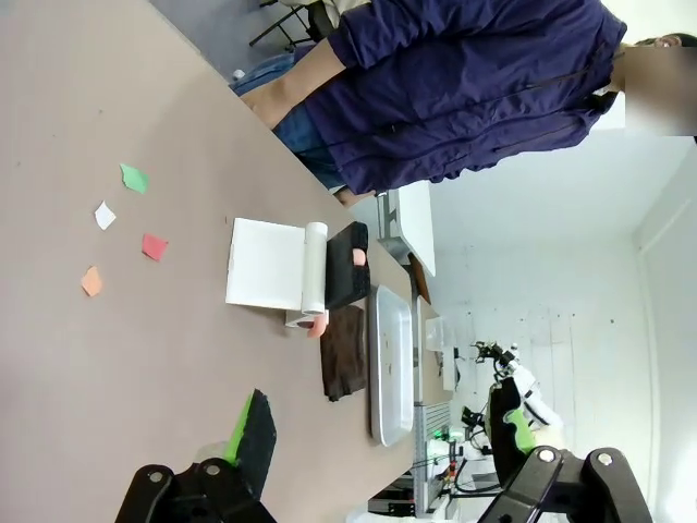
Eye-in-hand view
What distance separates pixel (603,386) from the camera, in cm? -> 223.7 cm
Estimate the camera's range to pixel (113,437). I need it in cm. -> 26.1 cm
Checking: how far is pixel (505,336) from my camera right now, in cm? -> 256.3 cm
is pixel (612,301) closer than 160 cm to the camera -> No
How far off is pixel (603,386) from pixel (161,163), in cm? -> 289.6 cm
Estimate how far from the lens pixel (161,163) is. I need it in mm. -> 357 mm
